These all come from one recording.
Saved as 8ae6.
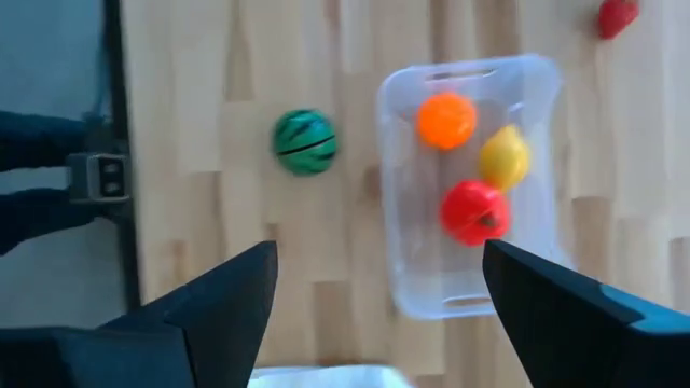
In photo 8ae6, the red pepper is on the right.
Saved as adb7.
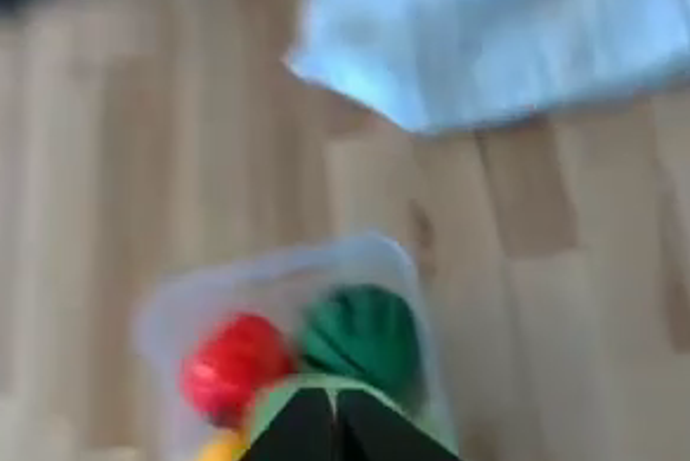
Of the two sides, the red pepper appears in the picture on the left.
